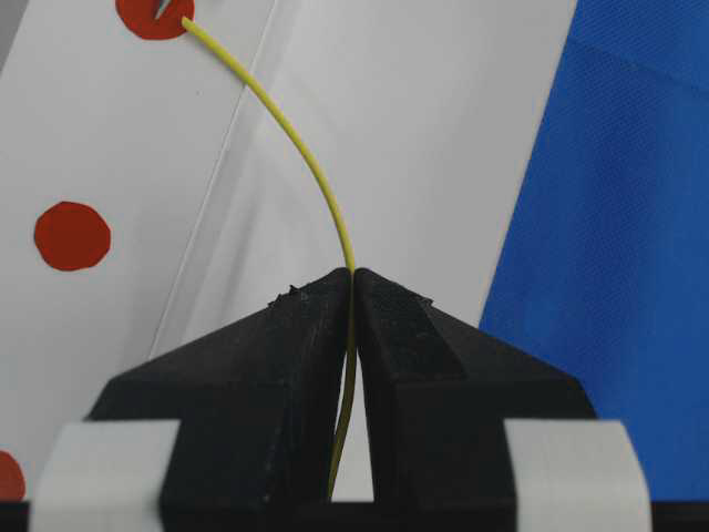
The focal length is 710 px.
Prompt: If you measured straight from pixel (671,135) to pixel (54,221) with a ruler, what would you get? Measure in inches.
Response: approx. 7.3 in

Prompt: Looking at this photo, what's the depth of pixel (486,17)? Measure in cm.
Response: approx. 20.5 cm

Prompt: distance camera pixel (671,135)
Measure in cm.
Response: approx. 22.3 cm

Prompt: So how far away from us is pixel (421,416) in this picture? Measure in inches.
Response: approx. 2.8 in

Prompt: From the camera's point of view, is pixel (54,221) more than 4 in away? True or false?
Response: true

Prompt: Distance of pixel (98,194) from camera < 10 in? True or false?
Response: true

